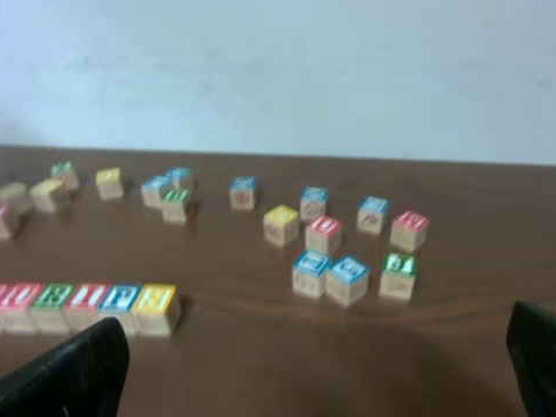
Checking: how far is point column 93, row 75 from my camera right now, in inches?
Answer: 24.6 in
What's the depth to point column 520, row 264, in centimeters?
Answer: 39.0 cm
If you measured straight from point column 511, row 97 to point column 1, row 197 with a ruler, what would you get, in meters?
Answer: 0.720 m
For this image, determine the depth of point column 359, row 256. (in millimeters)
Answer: 416 mm
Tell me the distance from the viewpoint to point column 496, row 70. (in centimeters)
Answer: 52.3 cm
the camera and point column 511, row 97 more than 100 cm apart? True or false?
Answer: false
